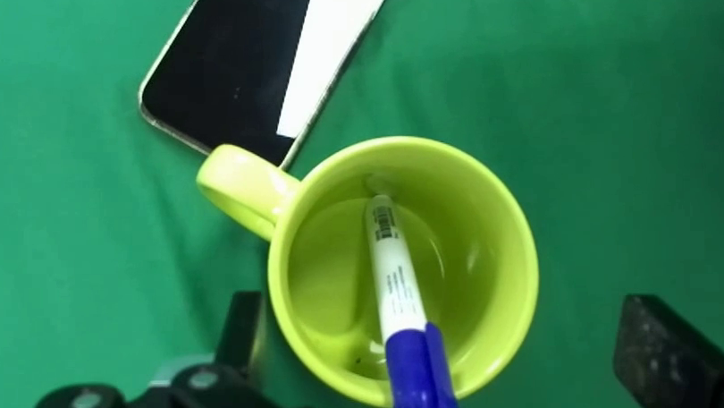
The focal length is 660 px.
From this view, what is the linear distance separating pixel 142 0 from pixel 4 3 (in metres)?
0.061

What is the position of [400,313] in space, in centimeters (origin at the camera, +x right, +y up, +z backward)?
(1.2, -3.5, -21.1)

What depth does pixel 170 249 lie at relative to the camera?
0.287 m

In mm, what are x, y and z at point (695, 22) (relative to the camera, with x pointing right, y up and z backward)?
(162, 88, -338)

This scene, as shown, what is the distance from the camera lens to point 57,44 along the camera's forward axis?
0.961 feet

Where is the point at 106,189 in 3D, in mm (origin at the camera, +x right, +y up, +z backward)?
(-114, 7, -286)

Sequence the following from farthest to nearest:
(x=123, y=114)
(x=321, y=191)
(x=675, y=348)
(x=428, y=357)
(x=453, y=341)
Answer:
1. (x=123, y=114)
2. (x=453, y=341)
3. (x=321, y=191)
4. (x=428, y=357)
5. (x=675, y=348)

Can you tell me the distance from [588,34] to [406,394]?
0.222m

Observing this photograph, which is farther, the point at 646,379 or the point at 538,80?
the point at 538,80

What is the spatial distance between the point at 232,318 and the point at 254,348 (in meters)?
0.012

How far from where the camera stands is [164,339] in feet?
0.920

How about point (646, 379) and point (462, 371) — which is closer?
point (646, 379)

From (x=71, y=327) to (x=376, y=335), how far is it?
13.3 cm

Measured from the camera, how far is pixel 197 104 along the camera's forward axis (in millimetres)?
293

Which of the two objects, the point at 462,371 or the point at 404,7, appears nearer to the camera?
the point at 462,371

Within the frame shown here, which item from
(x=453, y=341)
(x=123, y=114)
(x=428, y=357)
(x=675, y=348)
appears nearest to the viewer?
(x=675, y=348)

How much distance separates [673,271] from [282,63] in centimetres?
20.7

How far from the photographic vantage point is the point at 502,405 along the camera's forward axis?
0.297 metres

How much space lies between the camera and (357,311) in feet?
0.940

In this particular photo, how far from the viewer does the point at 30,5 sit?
0.294 metres

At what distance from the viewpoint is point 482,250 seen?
0.244m

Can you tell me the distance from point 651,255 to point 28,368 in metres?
0.287

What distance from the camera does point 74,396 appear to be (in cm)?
10.3
